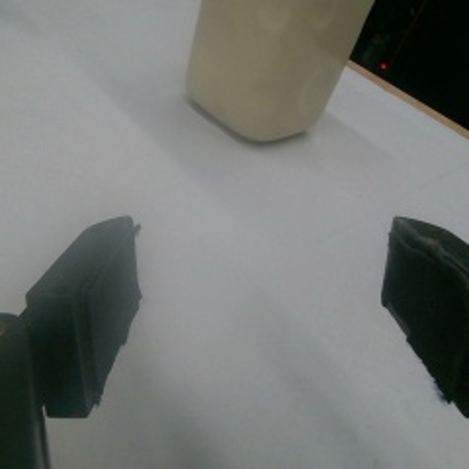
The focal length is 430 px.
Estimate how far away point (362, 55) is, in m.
1.83
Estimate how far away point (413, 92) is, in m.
1.76
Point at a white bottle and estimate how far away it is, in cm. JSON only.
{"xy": [272, 43], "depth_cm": 22.8}
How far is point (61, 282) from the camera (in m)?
0.07
